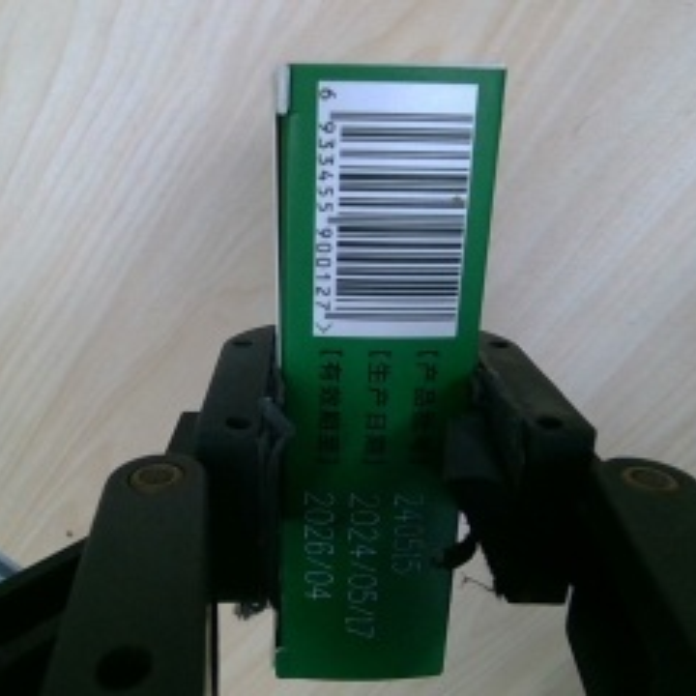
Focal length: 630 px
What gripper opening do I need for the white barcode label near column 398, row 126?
I'd estimate 2.0 cm.
